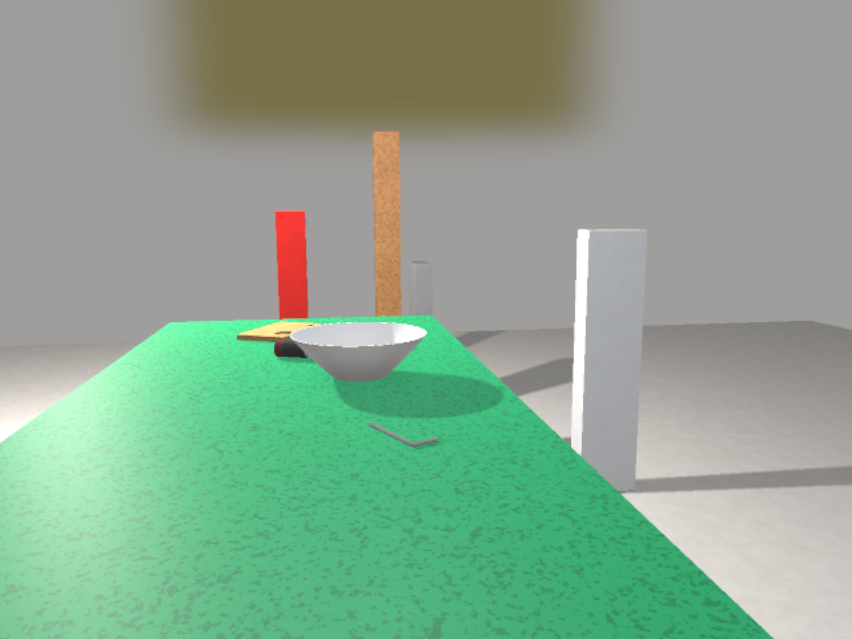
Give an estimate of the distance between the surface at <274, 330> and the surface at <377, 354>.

434 millimeters

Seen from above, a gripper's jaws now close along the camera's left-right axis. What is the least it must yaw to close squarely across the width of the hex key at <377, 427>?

36 deg

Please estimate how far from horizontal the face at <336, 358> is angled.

47 deg

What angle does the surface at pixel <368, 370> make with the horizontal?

45 deg

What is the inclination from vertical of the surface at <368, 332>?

41 deg

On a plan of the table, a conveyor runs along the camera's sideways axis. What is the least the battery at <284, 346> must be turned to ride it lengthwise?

14 deg

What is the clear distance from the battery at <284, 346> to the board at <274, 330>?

101 millimeters

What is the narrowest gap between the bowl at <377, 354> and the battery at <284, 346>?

59 millimeters

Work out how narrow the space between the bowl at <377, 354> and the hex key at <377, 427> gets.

142 millimeters

